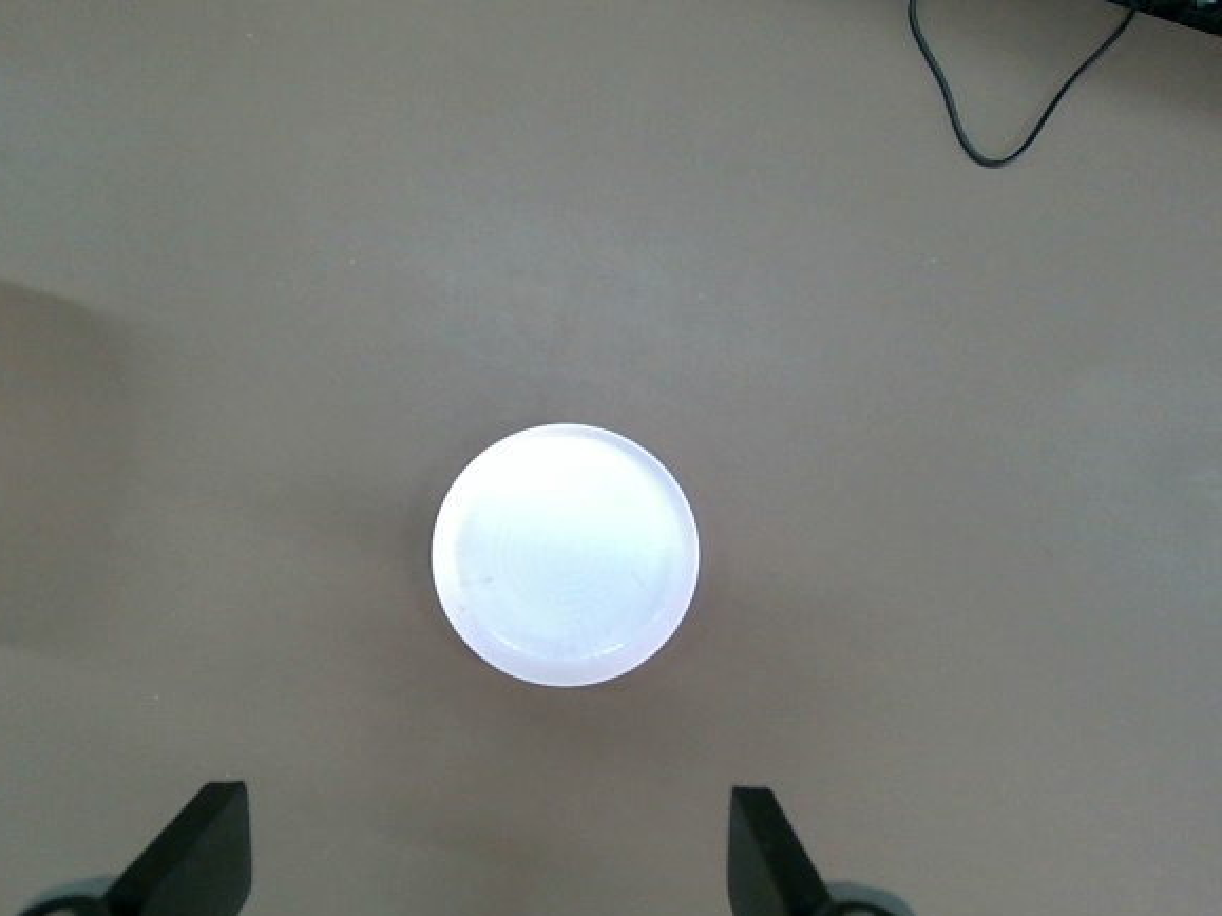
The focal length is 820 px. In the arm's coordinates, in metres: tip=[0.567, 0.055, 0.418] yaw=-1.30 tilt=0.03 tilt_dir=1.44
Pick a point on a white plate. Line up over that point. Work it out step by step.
White plate: at (568, 554)
Going straight down, the gripper lands at: (545, 532)
Gap right in the image: about 0.016 m
Gap up in the image: about -0.016 m
Image right, in the arm's axes = (cos(yaw), sin(yaw)) = (cos(-1.30), sin(-1.30)) = (0.267, -0.964)
Image up, in the arm's axes = (-sin(yaw), cos(yaw)) = (0.964, 0.267)
Move = gap right * image right + gap up * image up = 0.016 * (0.267, -0.964) + (-0.016) * (0.964, 0.267) = (-0.011, -0.020) m
Target = tip + move = (0.567, 0.055) + (-0.011, -0.020) = (0.556, 0.035) m
Distance to move = sqrt((-0.011)^2 + (-0.020)^2) = 0.023 m
Lined up before the move (within 0.02 m)? 0.023 >= 0.02, so no
